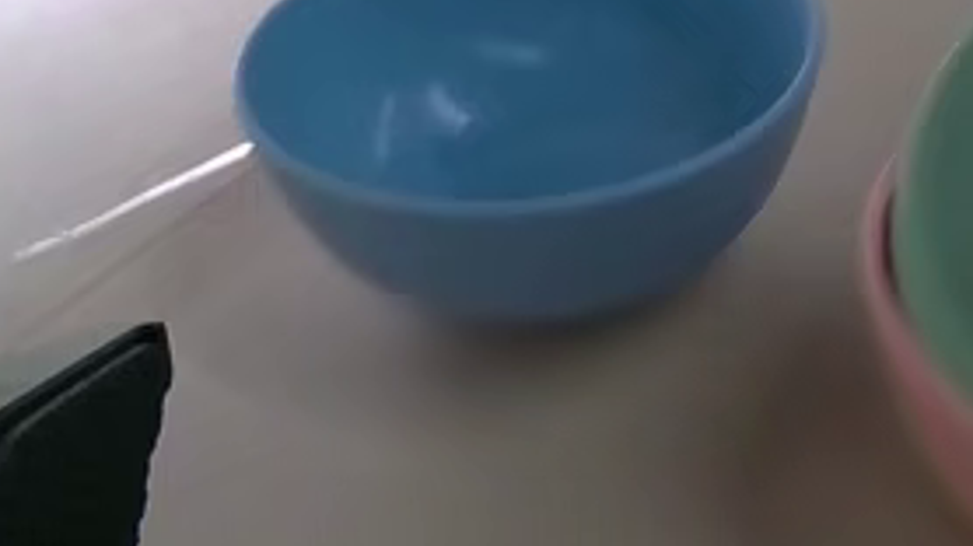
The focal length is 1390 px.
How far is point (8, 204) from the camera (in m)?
0.40
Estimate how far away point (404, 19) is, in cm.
35.2
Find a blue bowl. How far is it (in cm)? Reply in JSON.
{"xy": [523, 113], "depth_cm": 35.1}
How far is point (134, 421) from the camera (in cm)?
9.4
